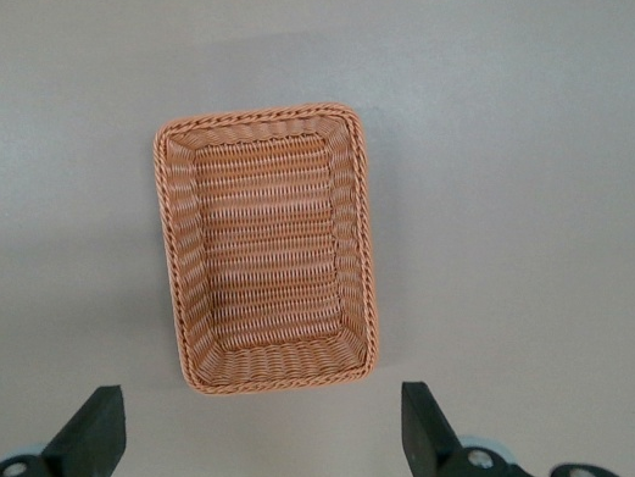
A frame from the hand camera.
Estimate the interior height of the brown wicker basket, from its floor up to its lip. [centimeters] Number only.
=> 5.8
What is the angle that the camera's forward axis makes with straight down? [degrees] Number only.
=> 10
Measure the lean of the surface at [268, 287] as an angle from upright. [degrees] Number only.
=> 89
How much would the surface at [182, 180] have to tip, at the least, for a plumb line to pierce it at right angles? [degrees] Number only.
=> 65
